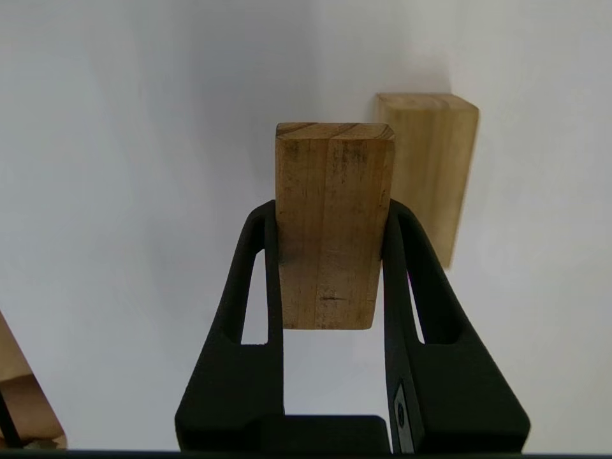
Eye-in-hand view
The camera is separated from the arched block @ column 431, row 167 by 15.6 cm.
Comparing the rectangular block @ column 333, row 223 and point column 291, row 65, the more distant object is point column 291, row 65.
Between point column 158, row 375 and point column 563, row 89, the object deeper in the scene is point column 158, row 375.
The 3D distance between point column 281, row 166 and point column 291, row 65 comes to 8.6 cm.
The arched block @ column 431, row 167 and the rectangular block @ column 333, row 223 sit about 5.9 cm from each other.
